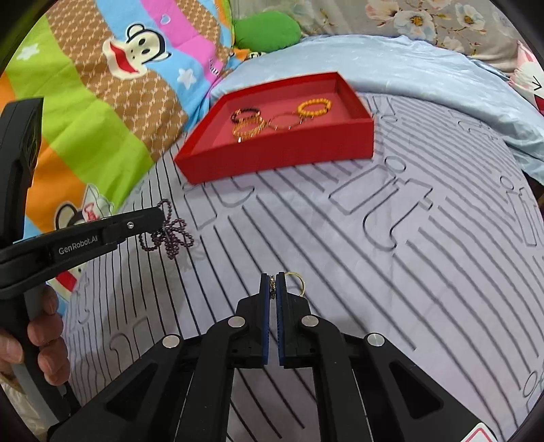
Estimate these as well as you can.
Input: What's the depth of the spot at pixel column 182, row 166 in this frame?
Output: Depth: 24.4 centimetres.
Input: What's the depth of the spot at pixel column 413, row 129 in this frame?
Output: Depth: 22.8 centimetres.
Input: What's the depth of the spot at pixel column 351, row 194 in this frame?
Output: Depth: 19.3 centimetres.
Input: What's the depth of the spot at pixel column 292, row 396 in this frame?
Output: Depth: 11.1 centimetres.
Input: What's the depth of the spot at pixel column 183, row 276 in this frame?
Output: Depth: 19.4 centimetres.
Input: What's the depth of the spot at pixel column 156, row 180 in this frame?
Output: Depth: 32.5 centimetres.
